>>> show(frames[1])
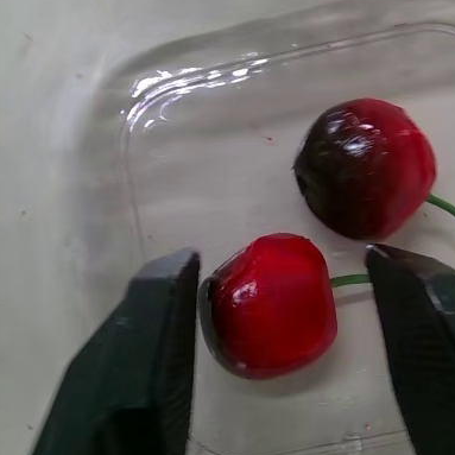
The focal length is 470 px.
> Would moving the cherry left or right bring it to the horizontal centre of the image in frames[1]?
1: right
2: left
2: left
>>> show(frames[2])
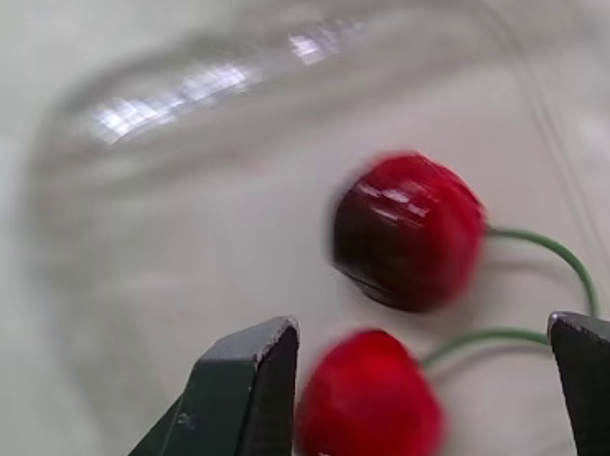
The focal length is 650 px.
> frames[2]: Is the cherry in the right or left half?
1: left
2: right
2: right
